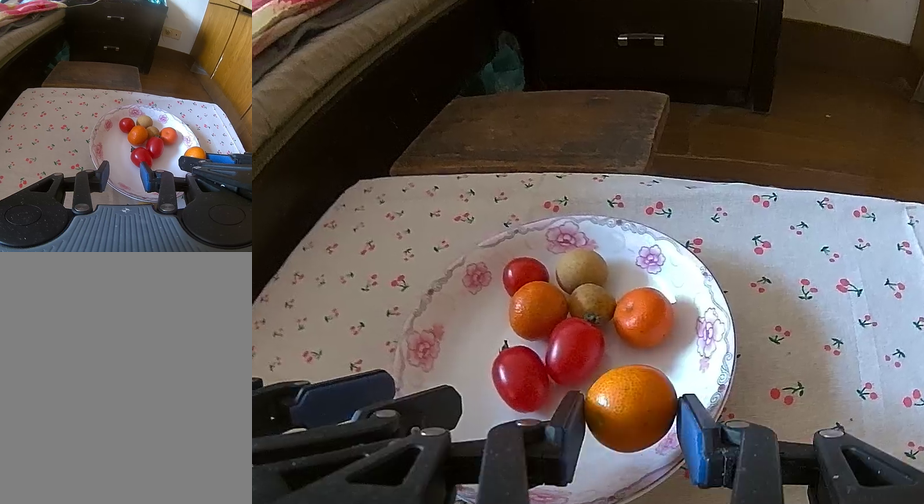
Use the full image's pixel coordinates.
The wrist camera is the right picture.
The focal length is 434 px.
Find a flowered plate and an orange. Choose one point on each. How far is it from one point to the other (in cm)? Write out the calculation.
Flowered plate: at (717, 358), depth ≈ 20.9 cm
Orange: at (631, 409), depth ≈ 13.1 cm
Difference across the image ≈ 4.3 cm
Depth difference = 20.9 − 13.1 = 7.8 cm
Distance = √(difference across the image² + depth difference²) = √(4.3² + 7.8²) = 8.9 cm
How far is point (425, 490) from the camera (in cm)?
6.4
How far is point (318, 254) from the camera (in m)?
0.327
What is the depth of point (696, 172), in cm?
74.7
